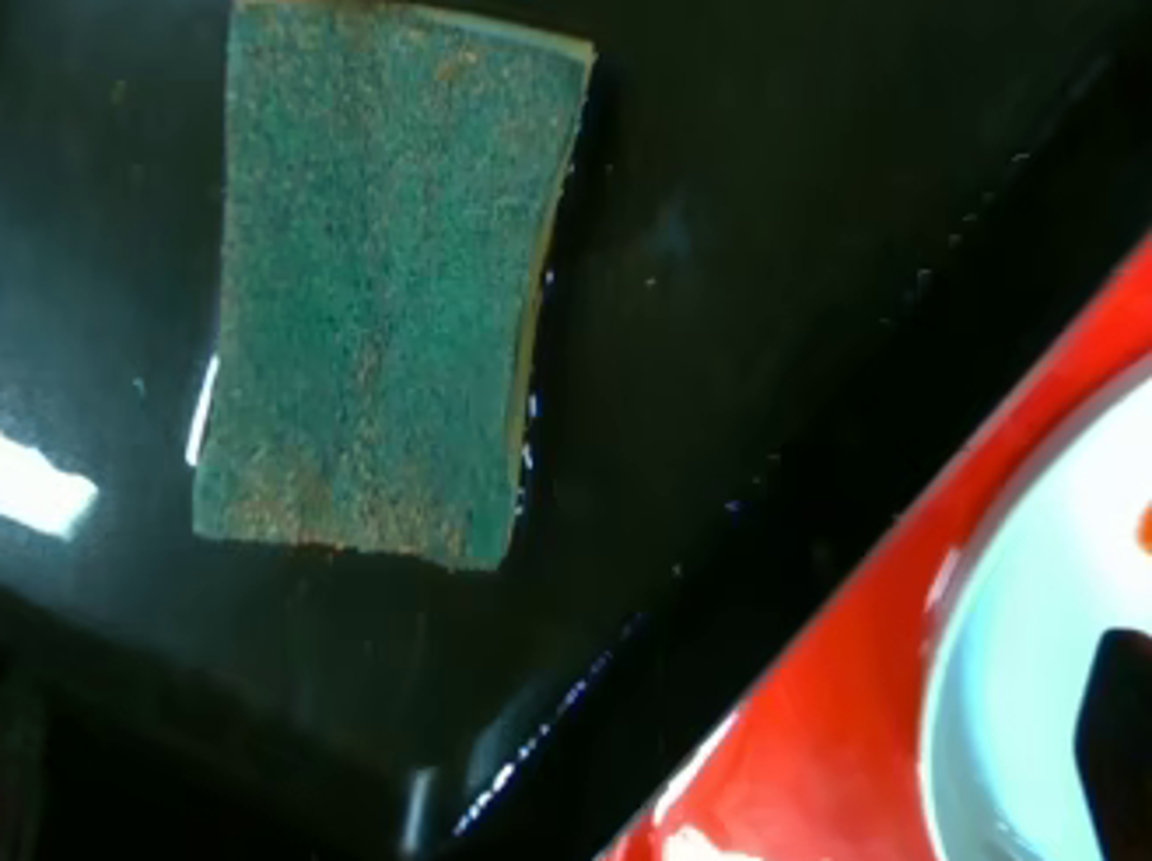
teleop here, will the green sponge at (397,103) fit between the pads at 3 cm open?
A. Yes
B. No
B
